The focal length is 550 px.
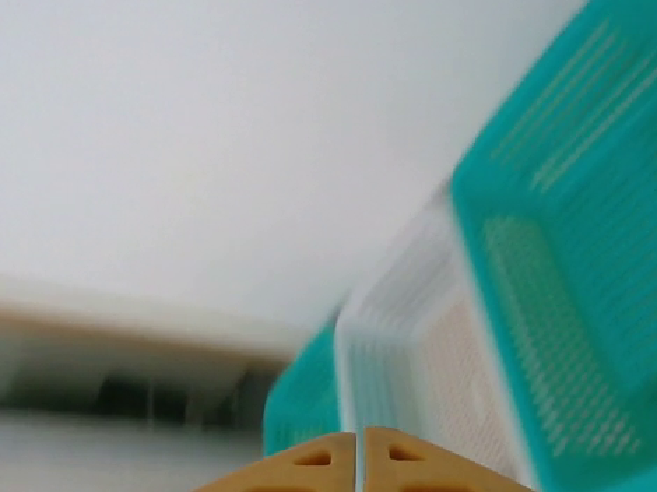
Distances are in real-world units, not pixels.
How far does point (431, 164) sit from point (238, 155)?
0.227 m

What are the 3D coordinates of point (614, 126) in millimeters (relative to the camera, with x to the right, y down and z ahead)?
(271, -113, 506)

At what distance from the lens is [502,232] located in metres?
0.545

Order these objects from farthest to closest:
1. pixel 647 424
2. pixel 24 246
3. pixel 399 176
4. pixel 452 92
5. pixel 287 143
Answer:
pixel 24 246 → pixel 399 176 → pixel 287 143 → pixel 452 92 → pixel 647 424

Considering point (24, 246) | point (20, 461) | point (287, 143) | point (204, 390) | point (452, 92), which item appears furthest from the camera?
point (204, 390)

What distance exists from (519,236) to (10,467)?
2.884ft

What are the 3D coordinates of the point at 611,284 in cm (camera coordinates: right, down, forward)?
(25.4, 3.4, 47.7)

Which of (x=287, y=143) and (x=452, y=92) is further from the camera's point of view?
(x=287, y=143)

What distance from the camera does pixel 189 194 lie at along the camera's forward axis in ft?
2.211

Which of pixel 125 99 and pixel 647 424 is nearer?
pixel 647 424

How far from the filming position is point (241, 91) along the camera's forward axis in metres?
0.567

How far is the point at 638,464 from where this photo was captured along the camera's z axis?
1.282 ft

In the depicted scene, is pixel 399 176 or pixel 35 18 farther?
pixel 399 176

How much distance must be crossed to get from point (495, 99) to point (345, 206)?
0.223 metres

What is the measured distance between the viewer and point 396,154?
64.4 cm

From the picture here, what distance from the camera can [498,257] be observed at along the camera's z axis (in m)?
0.521

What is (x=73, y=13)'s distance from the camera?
49.8 cm

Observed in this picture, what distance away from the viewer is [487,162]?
0.549 m

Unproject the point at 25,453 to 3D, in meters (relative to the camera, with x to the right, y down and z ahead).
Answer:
(-0.502, 0.345, 0.932)

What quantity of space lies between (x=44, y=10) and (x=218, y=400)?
4.069m

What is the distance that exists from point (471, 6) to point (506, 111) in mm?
103

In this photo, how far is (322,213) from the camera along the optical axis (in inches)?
28.08

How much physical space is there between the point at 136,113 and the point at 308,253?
0.299 m
